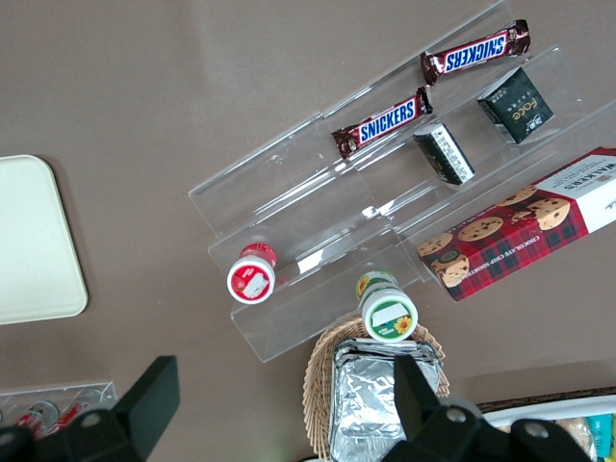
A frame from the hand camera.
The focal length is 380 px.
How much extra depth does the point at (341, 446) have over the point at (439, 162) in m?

0.099

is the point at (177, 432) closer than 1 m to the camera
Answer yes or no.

Yes.

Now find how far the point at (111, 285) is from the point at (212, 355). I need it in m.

0.192

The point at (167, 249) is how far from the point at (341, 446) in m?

0.388

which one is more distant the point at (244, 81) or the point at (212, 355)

point at (212, 355)

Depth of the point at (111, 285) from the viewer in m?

0.593

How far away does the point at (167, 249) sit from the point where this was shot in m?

0.580

